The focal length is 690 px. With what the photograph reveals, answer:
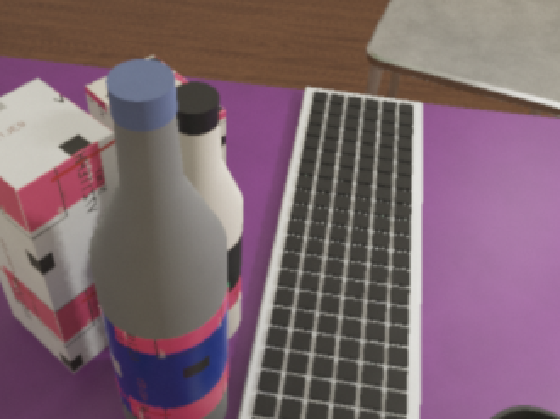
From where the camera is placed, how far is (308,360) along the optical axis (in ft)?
1.750

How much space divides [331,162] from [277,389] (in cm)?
24.8

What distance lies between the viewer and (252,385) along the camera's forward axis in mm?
520

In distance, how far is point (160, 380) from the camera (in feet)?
1.382

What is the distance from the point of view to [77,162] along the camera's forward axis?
16.08 inches

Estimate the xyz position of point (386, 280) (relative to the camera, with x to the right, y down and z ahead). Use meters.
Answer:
(0.090, 0.060, 0.587)

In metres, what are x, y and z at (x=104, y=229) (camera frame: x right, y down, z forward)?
(-0.091, 0.010, 0.359)

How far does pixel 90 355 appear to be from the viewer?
539 mm

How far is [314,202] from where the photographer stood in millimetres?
642

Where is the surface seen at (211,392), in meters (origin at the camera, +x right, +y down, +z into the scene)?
(-0.045, 0.120, 0.460)

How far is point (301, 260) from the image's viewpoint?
0.600 meters

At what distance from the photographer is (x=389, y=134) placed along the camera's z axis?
2.340 ft

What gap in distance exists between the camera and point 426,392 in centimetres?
53.9

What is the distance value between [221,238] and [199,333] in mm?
59

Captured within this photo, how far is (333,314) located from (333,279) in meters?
0.033

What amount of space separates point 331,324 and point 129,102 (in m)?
0.316
